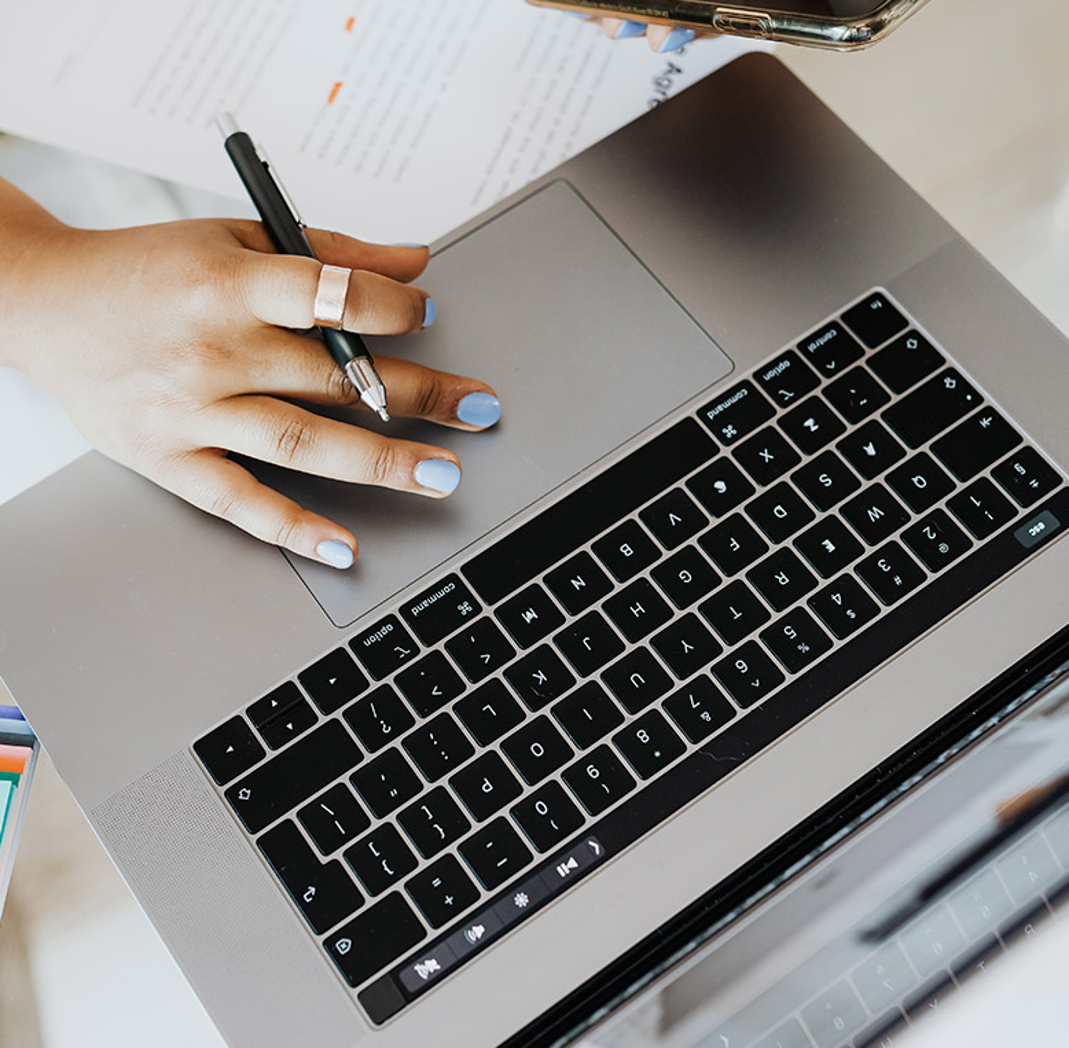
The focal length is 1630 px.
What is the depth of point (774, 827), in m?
0.501
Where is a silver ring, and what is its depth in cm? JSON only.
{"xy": [331, 295], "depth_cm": 52.6}
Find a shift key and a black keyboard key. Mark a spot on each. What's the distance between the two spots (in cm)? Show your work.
Shift key: at (293, 775), depth ≈ 50.3 cm
Black keyboard key: at (590, 510), depth ≈ 53.3 cm
Gap across the image ≈ 12.4 cm
Depth gap = 53.3 - 50.3 = 3.0 cm
Total distance = √(gap across the image² + depth gap²) = √(12.4² + 3.0²) = 12.8 cm
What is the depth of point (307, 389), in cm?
54.6
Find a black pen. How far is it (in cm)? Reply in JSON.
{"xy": [298, 245], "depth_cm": 55.0}
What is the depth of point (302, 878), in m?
0.493
